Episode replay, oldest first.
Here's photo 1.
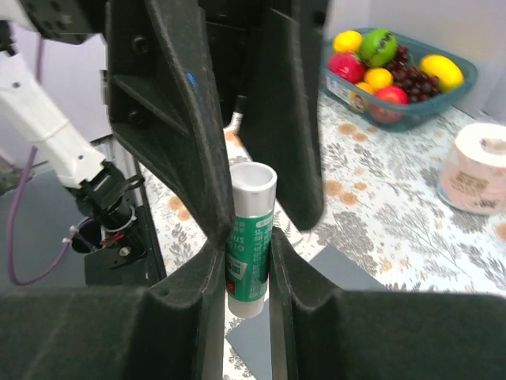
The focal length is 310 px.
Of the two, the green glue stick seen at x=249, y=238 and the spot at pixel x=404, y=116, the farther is the spot at pixel x=404, y=116.
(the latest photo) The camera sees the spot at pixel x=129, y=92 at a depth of 11.6 cm.
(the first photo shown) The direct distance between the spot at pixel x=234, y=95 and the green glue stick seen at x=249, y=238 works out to 7.7 cm.
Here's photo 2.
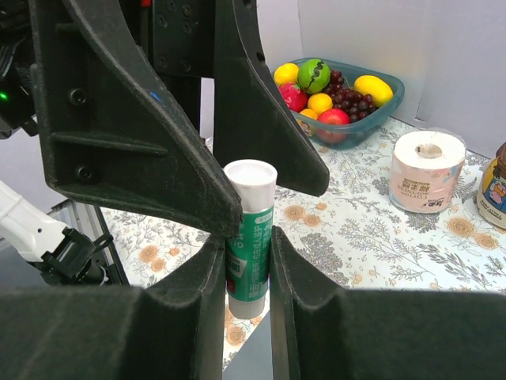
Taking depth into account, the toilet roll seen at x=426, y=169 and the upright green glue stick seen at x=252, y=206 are 46.7 cm apart.
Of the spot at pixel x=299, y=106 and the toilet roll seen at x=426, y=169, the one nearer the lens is the toilet roll seen at x=426, y=169.
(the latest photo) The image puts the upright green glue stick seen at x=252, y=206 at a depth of 11.0 cm.
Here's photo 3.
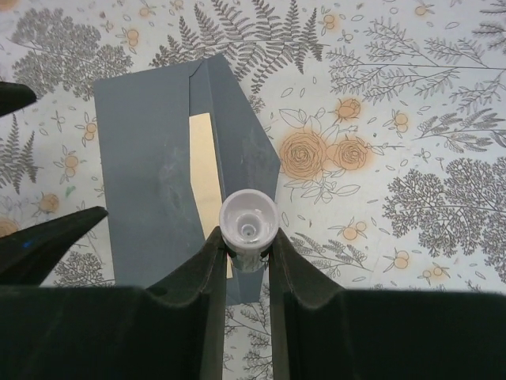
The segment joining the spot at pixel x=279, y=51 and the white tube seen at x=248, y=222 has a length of 22.3 cm.
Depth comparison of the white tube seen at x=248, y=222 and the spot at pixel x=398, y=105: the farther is the spot at pixel x=398, y=105.
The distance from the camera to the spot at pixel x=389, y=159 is 26.2 cm.
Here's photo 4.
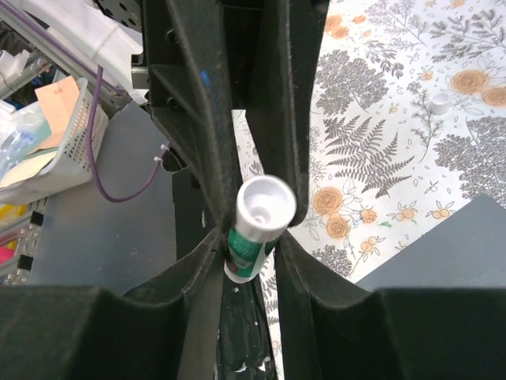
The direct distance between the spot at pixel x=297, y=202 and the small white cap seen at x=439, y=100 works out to 37.4 cm.
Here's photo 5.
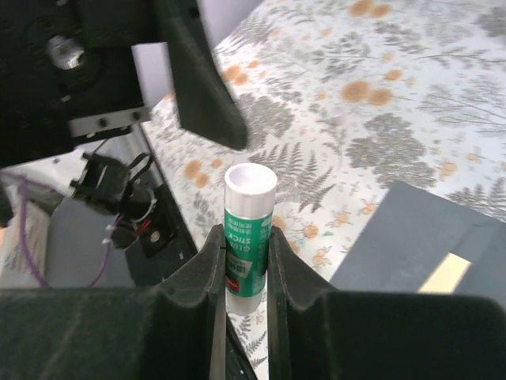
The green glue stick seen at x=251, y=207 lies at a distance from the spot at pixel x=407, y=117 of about 36.6 cm.
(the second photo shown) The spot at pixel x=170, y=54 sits 15.3 cm from the camera.
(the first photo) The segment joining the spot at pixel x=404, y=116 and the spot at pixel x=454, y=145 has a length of 16.5 cm.
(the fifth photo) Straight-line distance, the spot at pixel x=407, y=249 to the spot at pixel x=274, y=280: 29.8 cm.
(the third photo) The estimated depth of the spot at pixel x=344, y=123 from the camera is 26.8 cm.
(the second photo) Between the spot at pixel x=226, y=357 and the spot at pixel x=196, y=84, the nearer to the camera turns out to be the spot at pixel x=226, y=357.
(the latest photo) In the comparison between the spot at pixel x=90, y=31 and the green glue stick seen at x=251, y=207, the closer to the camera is the green glue stick seen at x=251, y=207.
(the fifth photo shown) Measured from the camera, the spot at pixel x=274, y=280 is 8.7 cm away.
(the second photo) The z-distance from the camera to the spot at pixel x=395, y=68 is 72.2 cm.
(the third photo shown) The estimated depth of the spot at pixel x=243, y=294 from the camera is 26.4 cm.
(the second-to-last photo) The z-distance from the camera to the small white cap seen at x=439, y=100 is 38.6 cm.
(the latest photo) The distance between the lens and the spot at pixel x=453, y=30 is 41.7 cm.
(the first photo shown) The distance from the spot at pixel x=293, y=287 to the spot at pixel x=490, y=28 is 76.9 cm.
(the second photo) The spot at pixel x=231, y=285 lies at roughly 8.1 cm from the camera.
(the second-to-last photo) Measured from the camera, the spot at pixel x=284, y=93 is 10.8 cm away.
